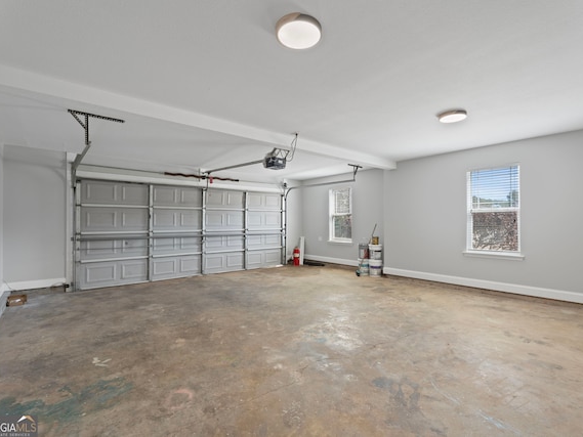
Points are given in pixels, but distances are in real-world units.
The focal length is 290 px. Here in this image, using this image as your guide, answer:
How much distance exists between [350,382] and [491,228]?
427cm

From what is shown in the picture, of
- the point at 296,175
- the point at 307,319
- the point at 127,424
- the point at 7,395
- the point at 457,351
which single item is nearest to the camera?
the point at 127,424

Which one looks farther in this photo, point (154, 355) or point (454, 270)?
point (454, 270)

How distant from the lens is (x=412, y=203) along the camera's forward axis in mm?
6129

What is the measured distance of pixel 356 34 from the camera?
208cm

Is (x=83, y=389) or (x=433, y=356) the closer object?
(x=83, y=389)

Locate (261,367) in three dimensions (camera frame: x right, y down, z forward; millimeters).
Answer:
(-251, 1285, 2529)

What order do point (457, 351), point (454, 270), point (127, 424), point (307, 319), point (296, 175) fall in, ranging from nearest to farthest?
point (127, 424) < point (457, 351) < point (307, 319) < point (454, 270) < point (296, 175)

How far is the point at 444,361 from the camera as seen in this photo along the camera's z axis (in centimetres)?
259

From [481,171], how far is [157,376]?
5681 mm

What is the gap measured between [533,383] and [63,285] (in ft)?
22.7

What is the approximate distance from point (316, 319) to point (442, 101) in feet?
9.80

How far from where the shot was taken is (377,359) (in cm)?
264

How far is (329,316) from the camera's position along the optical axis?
12.7ft

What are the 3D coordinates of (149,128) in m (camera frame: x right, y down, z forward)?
(-1.98, -1.26, 4.15)

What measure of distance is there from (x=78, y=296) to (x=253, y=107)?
4467 mm

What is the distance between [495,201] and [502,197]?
126mm

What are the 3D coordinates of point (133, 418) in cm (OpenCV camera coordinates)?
(-102, 129, 193)

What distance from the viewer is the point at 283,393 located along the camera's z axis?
2.15 meters

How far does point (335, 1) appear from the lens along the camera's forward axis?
1.78 meters

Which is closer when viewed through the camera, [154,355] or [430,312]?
[154,355]

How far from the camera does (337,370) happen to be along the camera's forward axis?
96.8 inches

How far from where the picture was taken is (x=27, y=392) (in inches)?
88.6
